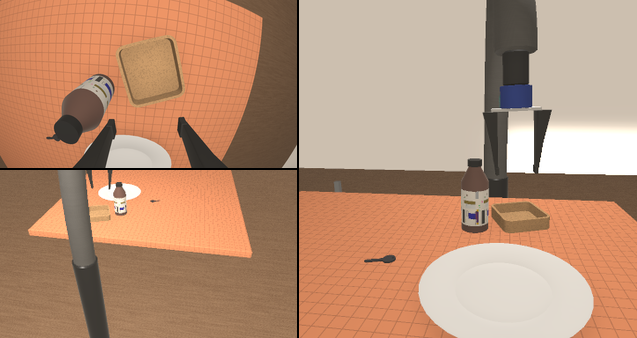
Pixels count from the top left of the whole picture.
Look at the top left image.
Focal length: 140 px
planar TCP move to the key (millimeters; positive means left and up) = [+244, -132]
axial distance tip to the key (millimeters) = 106
